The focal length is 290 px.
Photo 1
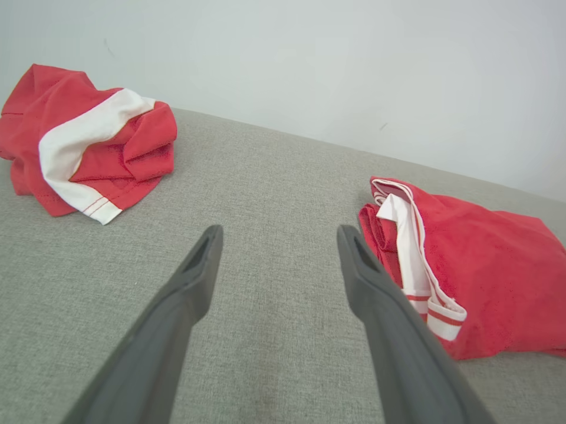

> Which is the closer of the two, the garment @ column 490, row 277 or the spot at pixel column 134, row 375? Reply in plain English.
In this photo, of the garment @ column 490, row 277 and the spot at pixel column 134, row 375, the one closer to the camera is the spot at pixel column 134, row 375.
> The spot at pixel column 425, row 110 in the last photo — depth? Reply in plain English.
The spot at pixel column 425, row 110 in the last photo lies at roughly 57.5 centimeters from the camera.
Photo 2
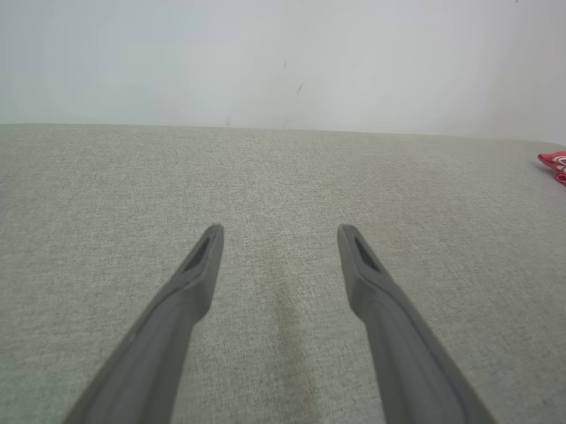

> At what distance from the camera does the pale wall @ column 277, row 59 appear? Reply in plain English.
The estimated depth of the pale wall @ column 277, row 59 from the camera is 43.5 centimeters.
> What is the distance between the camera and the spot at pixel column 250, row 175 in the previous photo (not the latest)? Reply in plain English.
The spot at pixel column 250, row 175 in the previous photo (not the latest) lies at roughly 29.2 centimeters from the camera.
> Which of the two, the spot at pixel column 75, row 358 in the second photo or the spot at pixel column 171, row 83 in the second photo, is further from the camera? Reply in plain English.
Given the spot at pixel column 75, row 358 in the second photo and the spot at pixel column 171, row 83 in the second photo, the farther one from the lens is the spot at pixel column 171, row 83 in the second photo.
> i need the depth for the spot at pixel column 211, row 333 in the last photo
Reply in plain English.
From where the picture was taken, the spot at pixel column 211, row 333 in the last photo is about 12.8 centimeters away.
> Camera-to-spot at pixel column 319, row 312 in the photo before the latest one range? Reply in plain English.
The depth of the spot at pixel column 319, row 312 in the photo before the latest one is 19.2 centimeters.
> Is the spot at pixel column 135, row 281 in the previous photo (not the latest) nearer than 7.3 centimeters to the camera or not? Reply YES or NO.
NO.
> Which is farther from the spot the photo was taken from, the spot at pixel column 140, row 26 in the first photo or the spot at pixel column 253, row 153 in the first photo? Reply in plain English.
In terms of distance to the camera, between the spot at pixel column 140, row 26 in the first photo and the spot at pixel column 253, row 153 in the first photo the larger belongs to the spot at pixel column 140, row 26 in the first photo.
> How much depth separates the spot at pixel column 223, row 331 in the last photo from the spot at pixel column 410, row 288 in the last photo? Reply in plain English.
Subtracting the depth of the spot at pixel column 223, row 331 in the last photo from that of the spot at pixel column 410, row 288 in the last photo gives 3.6 centimeters.
